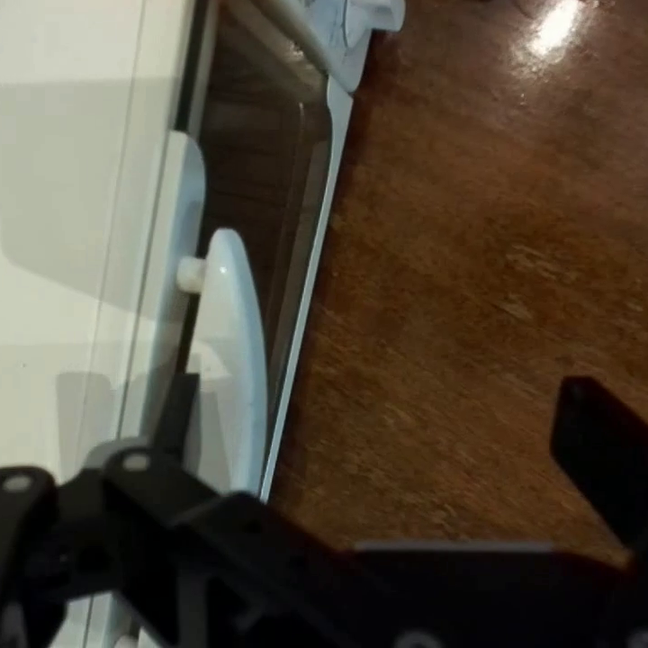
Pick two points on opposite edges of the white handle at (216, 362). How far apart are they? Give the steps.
Real size ≈ 2.1 cm
Edge pixels: (188, 364), (265, 359)
Apparent size = √((265 - 188)² + (364 - 359)²) = 77 px
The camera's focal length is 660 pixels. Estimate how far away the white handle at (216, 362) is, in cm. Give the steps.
Depth = focal length · real size / apparent size = 660 · 2.1 / 77 = 18.0 cm
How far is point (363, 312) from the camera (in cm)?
36.1
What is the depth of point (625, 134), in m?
0.310
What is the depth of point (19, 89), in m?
0.174
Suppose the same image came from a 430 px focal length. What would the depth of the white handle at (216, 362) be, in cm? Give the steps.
Depth = focal length · real size / apparent size = 430 · 2.1 / 77 = 11.7 cm
